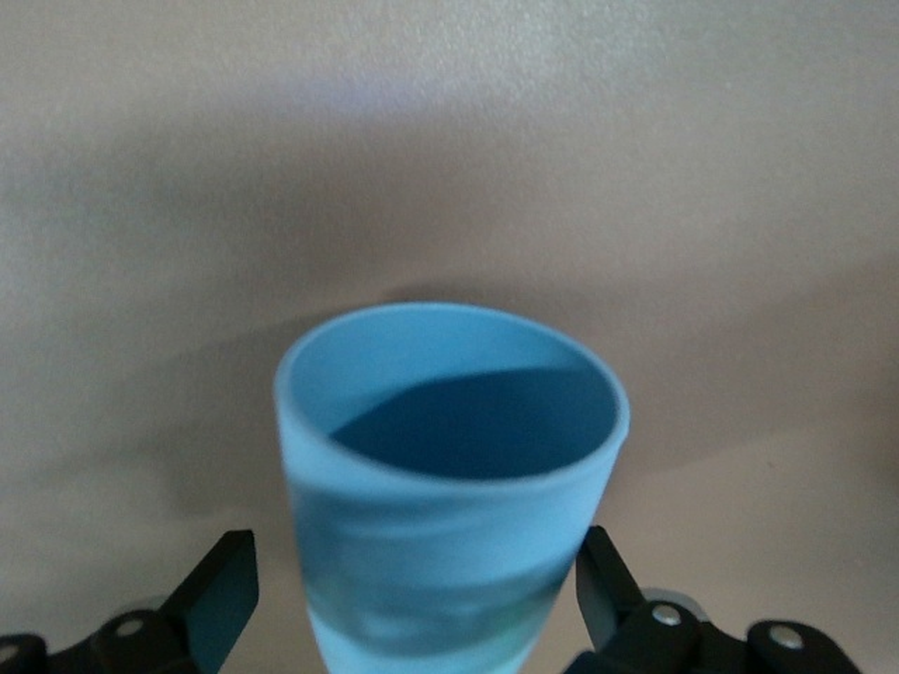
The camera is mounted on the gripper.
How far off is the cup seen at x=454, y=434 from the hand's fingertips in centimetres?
3.3 cm
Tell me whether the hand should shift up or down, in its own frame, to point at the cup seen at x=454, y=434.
up
